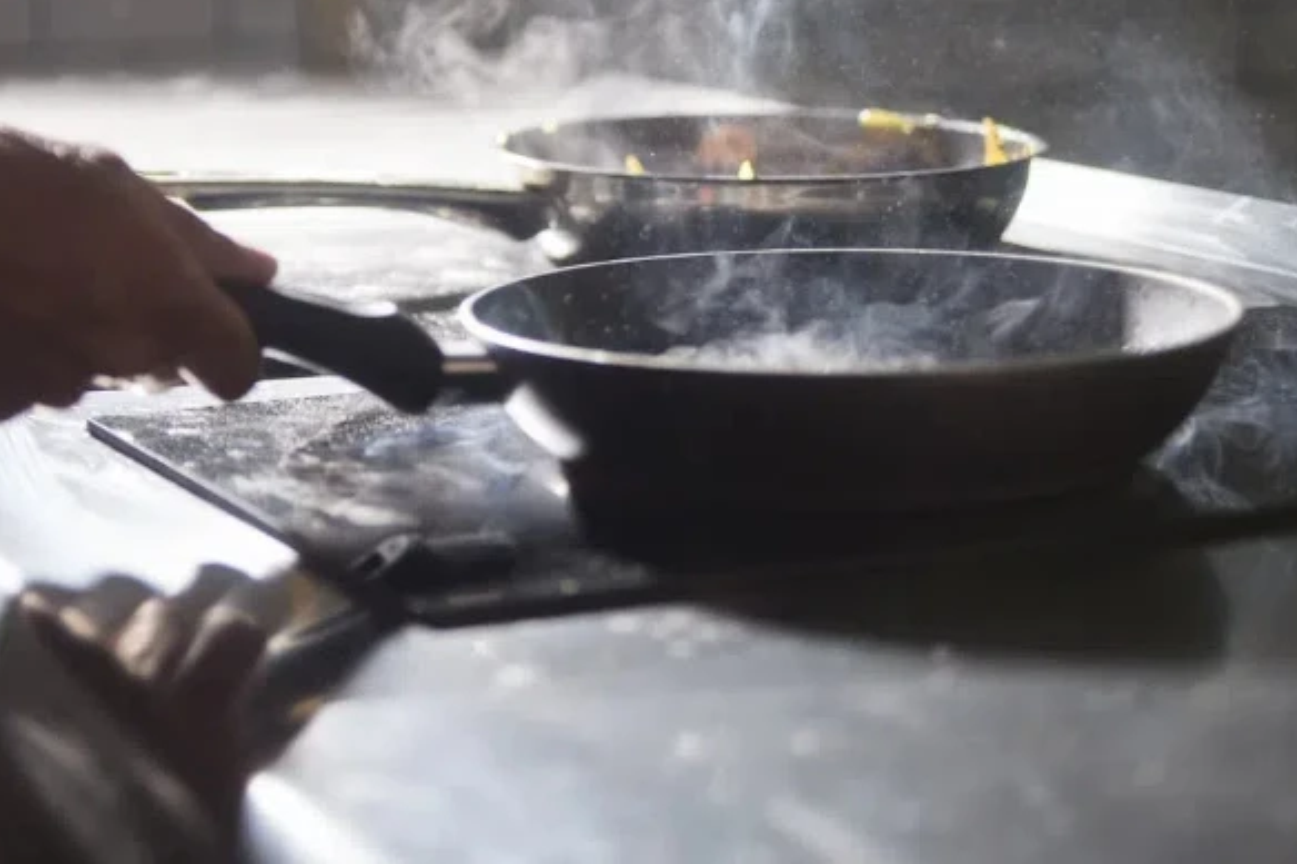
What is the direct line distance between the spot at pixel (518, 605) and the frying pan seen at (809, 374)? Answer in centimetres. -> They're about 12.6 centimetres apart.
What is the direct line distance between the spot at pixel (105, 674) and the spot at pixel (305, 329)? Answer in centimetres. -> They're about 20.7 centimetres apart.
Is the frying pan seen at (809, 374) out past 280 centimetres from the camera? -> no
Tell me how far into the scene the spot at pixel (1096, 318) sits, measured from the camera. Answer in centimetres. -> 146.3 centimetres from the camera.
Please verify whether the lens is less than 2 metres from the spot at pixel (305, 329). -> yes
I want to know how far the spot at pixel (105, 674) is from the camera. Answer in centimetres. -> 117.7 centimetres, roughly.
